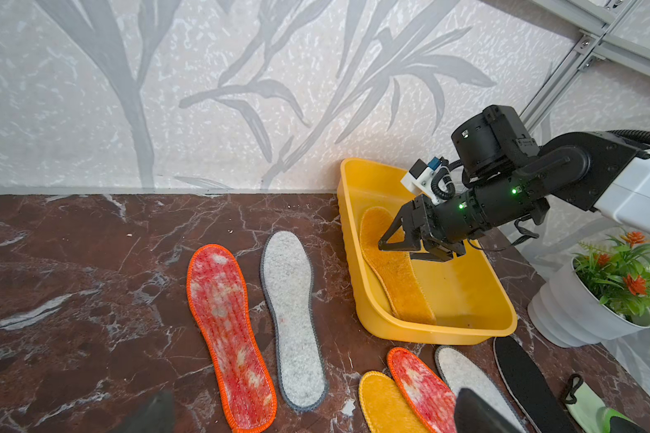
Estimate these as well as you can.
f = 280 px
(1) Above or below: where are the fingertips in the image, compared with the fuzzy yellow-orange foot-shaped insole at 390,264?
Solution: below
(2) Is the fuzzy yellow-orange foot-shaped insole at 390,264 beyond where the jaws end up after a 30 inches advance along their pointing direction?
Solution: no
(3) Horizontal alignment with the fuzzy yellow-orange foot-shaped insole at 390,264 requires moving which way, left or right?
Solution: right
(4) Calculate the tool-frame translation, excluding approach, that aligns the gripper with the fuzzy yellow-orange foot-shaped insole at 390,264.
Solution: 5.2 inches right, 6.3 inches down
